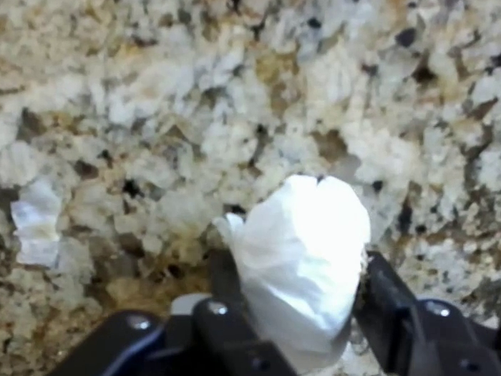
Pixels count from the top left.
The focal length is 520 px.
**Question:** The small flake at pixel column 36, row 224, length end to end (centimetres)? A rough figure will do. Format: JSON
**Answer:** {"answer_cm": 3}

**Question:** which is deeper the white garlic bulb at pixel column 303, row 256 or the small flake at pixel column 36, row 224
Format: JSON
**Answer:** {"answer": "small flake"}

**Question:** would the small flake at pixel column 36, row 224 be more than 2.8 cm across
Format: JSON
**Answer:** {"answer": false}

